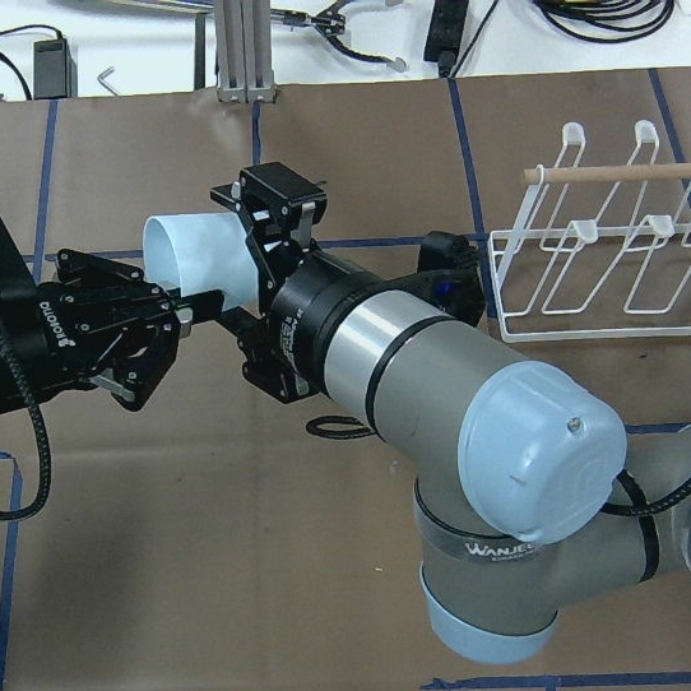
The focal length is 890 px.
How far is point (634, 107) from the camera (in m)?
1.036
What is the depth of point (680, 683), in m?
0.769
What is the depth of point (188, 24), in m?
1.237
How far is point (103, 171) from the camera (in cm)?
104.2
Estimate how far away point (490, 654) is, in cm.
51.0
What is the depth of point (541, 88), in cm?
105.2
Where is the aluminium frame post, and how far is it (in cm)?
(245, 77), 103.7 cm
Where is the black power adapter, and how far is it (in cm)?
(55, 79), 118.9 cm
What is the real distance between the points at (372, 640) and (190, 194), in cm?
54.9
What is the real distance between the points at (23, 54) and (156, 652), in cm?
87.6
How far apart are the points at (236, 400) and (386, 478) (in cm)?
17.2
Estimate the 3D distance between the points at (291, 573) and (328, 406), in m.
0.179
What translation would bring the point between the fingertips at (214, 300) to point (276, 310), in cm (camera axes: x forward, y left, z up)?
-7.5, -3.9, -1.9
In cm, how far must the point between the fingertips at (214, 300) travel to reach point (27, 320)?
14.0
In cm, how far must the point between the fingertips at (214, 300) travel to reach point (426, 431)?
22.2
